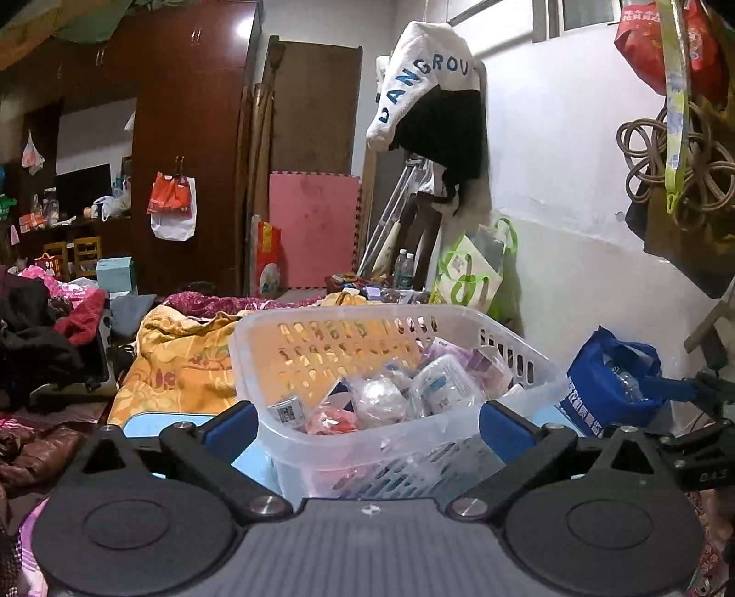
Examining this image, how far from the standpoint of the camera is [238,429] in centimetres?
11.6

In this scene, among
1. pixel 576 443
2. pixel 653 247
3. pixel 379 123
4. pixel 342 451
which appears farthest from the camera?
pixel 379 123

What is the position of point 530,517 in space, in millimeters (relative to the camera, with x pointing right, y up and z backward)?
(31, -37, -53)

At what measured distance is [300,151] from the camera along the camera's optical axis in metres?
2.44

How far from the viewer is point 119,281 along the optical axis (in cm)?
186.4

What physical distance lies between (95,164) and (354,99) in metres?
2.25

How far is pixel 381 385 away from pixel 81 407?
2.873ft

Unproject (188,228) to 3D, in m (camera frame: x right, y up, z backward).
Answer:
(-1.178, 0.648, -1.964)

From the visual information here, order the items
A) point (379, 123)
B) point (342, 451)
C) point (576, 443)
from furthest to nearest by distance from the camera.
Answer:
1. point (379, 123)
2. point (342, 451)
3. point (576, 443)

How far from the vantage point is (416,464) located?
0.797 ft

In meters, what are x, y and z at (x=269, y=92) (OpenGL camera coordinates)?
(-0.758, 1.812, -2.118)

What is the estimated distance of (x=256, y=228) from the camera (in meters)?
2.30

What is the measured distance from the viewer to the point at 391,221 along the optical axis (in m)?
1.86

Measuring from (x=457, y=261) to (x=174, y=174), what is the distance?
6.257ft

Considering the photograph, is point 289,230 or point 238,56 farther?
point 289,230

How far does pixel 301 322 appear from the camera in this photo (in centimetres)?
34.0

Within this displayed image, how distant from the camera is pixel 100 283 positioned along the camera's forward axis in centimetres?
180.3

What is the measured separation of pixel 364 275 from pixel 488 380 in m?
1.71

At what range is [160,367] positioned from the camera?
0.85 m

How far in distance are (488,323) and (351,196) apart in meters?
2.48

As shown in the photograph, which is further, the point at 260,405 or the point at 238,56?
the point at 238,56

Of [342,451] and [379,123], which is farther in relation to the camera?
[379,123]

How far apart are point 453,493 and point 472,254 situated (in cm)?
87.3
